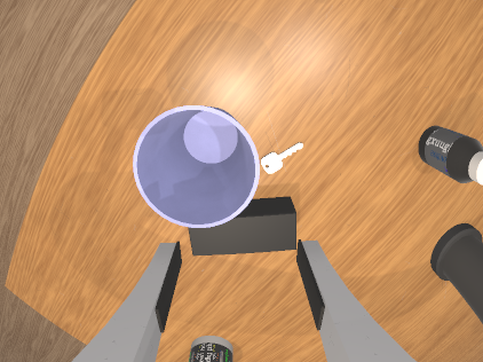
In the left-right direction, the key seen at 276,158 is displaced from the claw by 0.041 m to the right.
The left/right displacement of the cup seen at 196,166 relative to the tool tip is 0.042 m to the left.
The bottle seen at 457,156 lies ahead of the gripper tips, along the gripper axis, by 0.136 m.
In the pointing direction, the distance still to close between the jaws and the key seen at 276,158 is 0.208 m.
